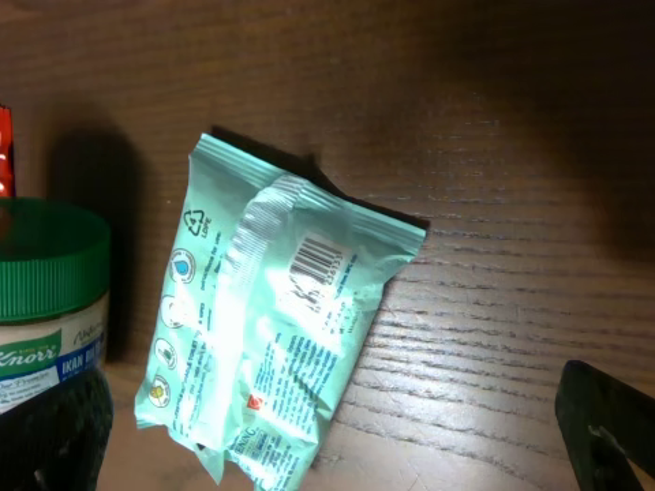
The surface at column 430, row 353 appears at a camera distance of 5.9 in.
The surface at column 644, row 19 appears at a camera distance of 4.2 in.
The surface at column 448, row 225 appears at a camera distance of 5.4 in.
